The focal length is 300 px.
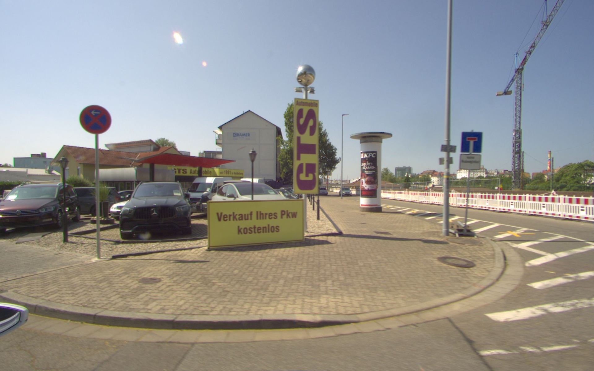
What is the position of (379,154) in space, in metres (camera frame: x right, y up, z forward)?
(4.70, 2.00, 17.32)

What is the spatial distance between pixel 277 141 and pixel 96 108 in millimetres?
55516

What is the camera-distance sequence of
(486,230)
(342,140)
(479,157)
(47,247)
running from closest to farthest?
(47,247), (479,157), (486,230), (342,140)

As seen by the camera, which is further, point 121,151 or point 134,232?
point 121,151

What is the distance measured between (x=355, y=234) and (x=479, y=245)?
316cm

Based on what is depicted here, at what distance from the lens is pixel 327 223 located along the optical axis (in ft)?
36.0

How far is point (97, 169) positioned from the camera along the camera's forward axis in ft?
111

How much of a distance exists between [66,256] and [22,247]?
2.41 metres

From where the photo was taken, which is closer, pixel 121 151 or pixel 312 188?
pixel 312 188

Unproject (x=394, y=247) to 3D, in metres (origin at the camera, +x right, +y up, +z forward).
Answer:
(2.35, -1.31, 7.38)

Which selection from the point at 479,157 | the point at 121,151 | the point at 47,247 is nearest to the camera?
the point at 47,247

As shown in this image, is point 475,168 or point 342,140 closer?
point 475,168

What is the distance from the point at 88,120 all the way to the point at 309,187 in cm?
544

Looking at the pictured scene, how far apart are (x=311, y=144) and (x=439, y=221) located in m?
8.72

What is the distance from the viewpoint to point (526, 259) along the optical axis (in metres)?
6.76

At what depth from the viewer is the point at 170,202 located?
9.07 meters

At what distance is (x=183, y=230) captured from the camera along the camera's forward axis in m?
9.26

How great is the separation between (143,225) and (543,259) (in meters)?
9.90

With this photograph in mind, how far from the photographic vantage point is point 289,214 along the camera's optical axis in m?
7.65

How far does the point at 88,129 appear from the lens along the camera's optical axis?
6.43 metres

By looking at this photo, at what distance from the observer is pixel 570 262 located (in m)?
6.30

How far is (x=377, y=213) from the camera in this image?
1663cm

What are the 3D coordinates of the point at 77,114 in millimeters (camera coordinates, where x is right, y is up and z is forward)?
(-4693, 1565, 6477)
